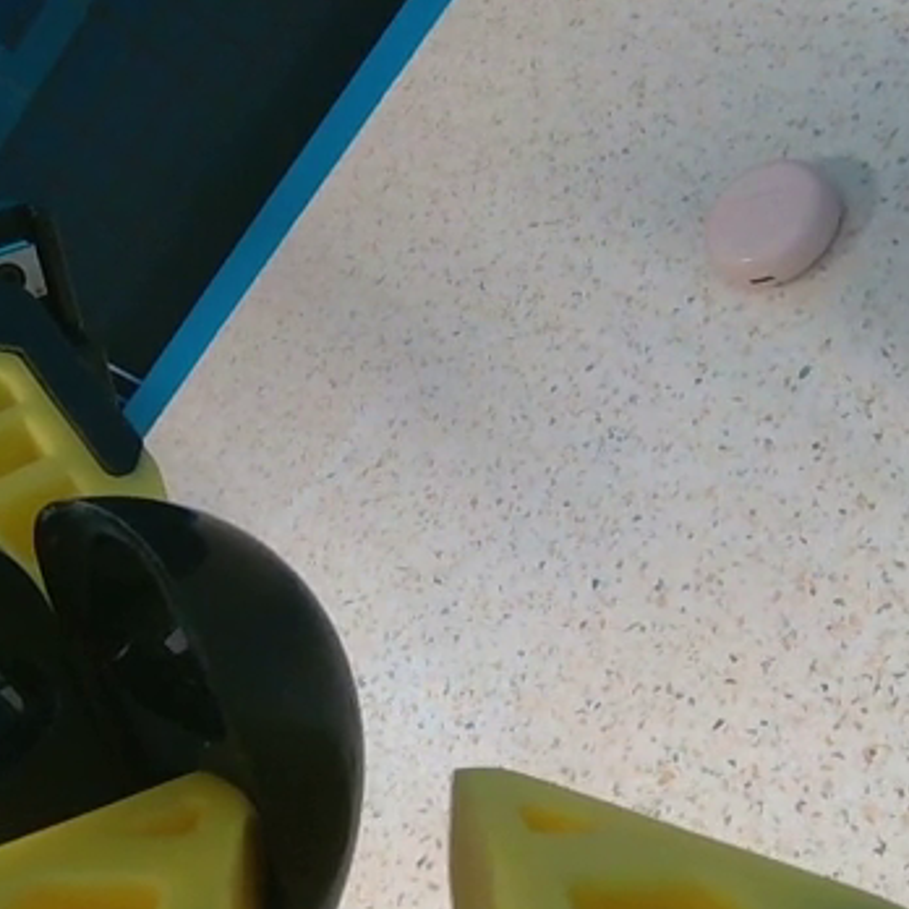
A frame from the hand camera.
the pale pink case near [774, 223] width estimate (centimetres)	4.9
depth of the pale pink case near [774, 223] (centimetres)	36.7
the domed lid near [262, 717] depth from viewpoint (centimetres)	7.8
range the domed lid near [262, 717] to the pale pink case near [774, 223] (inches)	13.6
